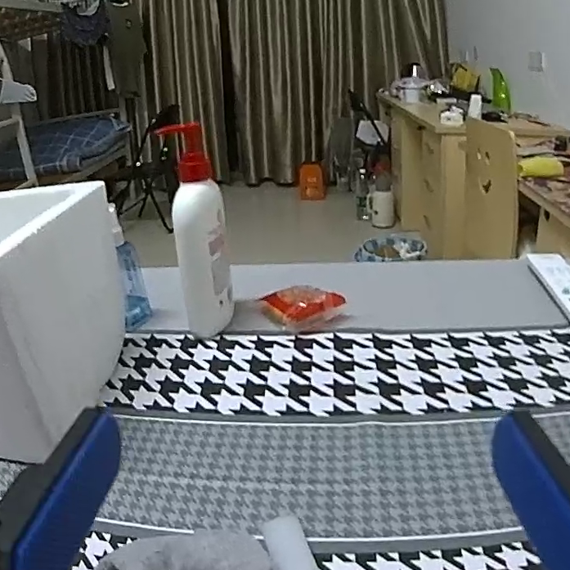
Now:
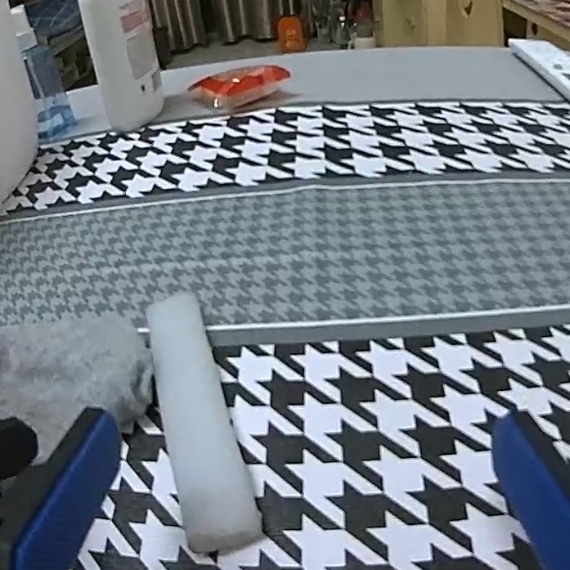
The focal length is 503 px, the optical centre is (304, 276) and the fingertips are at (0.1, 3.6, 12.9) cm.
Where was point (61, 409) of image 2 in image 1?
out of view
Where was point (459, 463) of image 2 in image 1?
out of view
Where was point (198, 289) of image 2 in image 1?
[294, 507]
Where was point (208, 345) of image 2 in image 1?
[310, 554]
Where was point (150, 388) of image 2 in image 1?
out of view
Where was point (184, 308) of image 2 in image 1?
[292, 528]
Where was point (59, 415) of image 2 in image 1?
out of view
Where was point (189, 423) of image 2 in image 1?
out of view
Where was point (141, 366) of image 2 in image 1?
out of view
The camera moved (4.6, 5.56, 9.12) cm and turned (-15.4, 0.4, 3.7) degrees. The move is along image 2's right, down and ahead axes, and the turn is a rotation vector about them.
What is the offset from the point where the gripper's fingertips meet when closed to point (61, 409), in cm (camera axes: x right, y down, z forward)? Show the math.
Same point in image 1: out of view, so can't triangulate
Estimated depth ≈ 15.3 cm
Right of the camera ≈ -8.3 cm
Down from the camera ≈ 4.5 cm
Offset = (right, down, depth) - fingertips = (-8.3, 4.5, 15.3) - (0.1, 3.6, 12.9) = (-8.4, 0.9, 2.4) cm
Between the fingers? no
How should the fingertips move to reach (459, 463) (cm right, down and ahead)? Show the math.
Same point in image 1: out of view, so can't triangulate
Estimated depth ≈ 14.5 cm
Right of the camera ≈ 4.9 cm
Down from the camera ≈ 5.9 cm
Offset = (right, down, depth) - fingertips = (4.9, 5.9, 14.5) - (0.1, 3.6, 12.9) = (4.8, 2.3, 1.6) cm
Between the fingers? no
